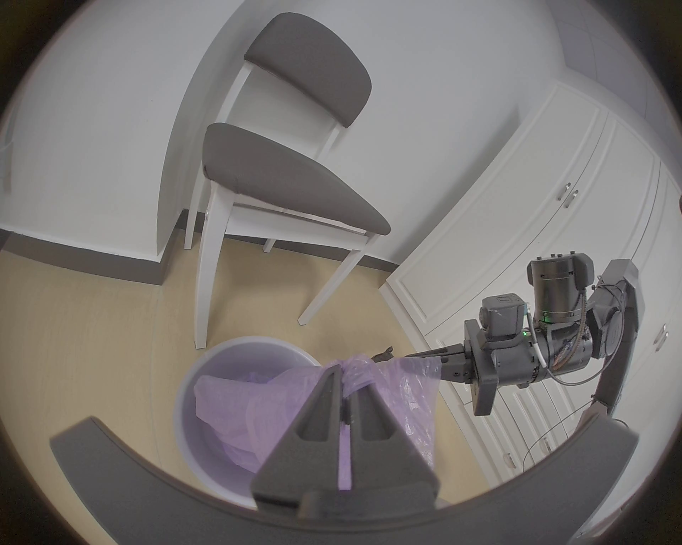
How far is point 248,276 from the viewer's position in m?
0.630

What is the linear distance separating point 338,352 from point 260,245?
563 millimetres

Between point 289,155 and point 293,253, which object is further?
point 293,253

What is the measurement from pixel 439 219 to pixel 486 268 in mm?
649

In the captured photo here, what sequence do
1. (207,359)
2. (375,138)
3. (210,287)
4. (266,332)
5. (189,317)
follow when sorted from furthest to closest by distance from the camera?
(375,138) > (266,332) > (189,317) > (210,287) > (207,359)

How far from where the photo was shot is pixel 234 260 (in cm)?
63.8

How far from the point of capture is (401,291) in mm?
1008

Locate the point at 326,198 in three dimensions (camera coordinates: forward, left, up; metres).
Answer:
(0.259, 0.021, 0.110)

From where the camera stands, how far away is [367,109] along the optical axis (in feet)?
1.744

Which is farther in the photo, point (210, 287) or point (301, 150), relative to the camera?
point (301, 150)

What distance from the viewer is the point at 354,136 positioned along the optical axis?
60.4 centimetres

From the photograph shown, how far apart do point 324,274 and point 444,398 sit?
34.73 inches

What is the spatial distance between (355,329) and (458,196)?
1.134 metres

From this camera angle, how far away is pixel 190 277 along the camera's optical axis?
475 millimetres

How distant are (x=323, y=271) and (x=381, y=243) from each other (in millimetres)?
454

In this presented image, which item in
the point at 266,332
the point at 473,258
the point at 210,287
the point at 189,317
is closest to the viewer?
the point at 210,287

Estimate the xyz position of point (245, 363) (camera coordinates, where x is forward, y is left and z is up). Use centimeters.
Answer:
(26.6, 15.9, -15.2)

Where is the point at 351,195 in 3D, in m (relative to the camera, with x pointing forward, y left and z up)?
(0.386, -0.022, 0.170)

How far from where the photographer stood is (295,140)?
538 mm

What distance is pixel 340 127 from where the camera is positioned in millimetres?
521

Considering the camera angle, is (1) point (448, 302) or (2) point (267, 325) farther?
(1) point (448, 302)

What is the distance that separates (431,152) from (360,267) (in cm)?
80.5

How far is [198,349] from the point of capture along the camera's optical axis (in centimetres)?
36.4
